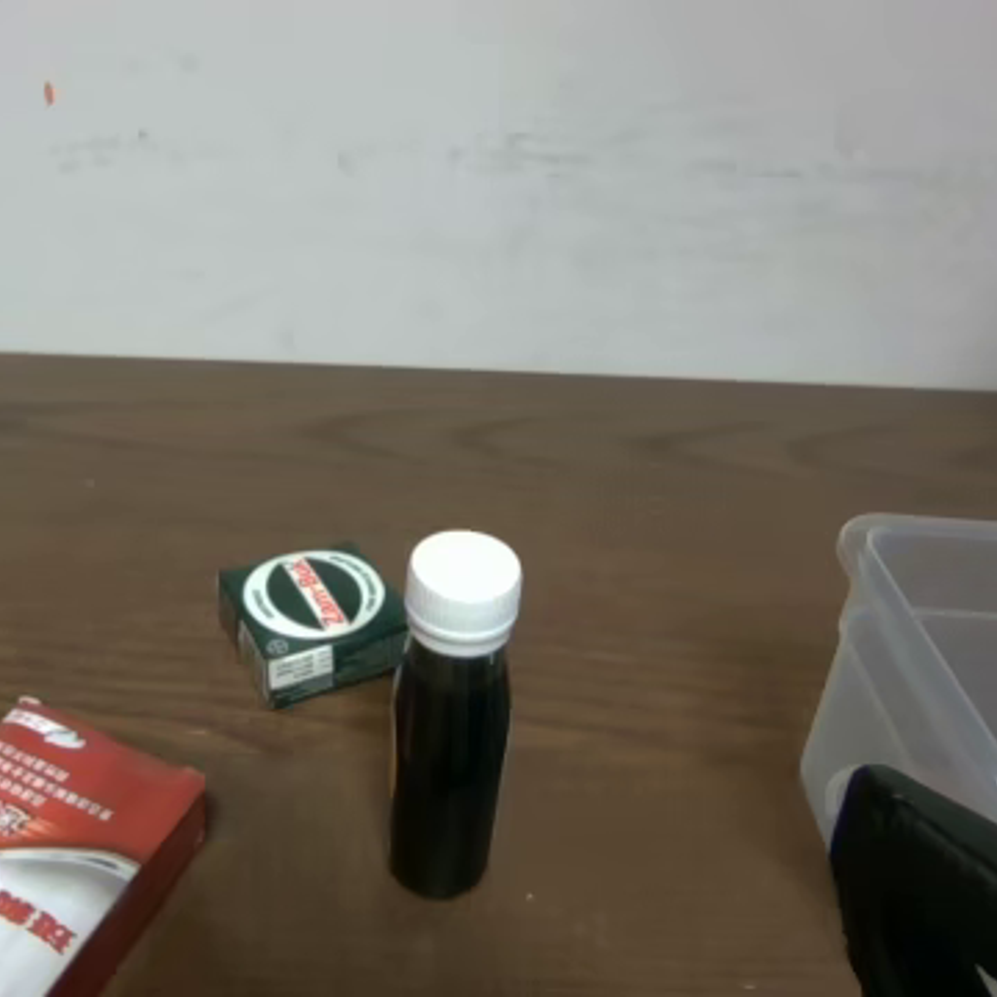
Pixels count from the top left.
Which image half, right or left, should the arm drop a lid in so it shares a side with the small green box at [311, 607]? left
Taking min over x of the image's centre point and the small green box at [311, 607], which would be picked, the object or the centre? the object
